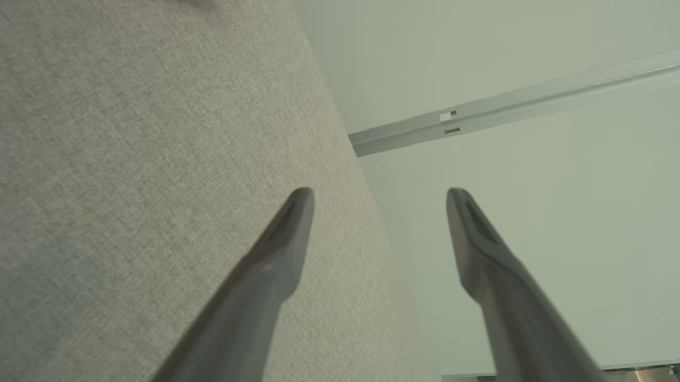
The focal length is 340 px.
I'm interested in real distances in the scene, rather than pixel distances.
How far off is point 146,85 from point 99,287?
94mm

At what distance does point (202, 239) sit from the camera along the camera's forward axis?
0.600ft

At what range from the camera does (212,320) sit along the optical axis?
6.7 centimetres

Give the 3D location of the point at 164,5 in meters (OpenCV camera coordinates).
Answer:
(-0.096, -0.102, 0.184)

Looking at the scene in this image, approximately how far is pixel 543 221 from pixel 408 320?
1.557 feet

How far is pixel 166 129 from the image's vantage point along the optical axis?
0.174 meters

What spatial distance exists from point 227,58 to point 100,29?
82 millimetres

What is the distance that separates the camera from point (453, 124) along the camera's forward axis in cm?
69.5

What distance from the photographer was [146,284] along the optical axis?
0.506 feet

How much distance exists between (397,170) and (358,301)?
0.512 m

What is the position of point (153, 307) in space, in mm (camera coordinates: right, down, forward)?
(-82, 52, 155)

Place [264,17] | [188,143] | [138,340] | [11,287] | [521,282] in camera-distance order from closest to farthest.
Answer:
[521,282] → [11,287] → [138,340] → [188,143] → [264,17]

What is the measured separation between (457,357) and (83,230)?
1281 mm

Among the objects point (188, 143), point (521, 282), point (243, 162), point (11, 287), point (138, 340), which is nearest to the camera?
point (521, 282)

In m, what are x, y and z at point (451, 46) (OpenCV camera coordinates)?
(0.212, -0.275, 0.604)

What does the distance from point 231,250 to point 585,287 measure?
98.3 cm

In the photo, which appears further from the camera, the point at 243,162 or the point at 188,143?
the point at 243,162

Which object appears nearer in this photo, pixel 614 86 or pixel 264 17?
pixel 264 17

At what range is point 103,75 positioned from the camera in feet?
0.490

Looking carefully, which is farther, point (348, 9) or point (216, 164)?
point (348, 9)

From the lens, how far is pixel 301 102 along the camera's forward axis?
0.314 m

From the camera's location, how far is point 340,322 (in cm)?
29.8

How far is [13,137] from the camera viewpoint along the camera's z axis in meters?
0.119
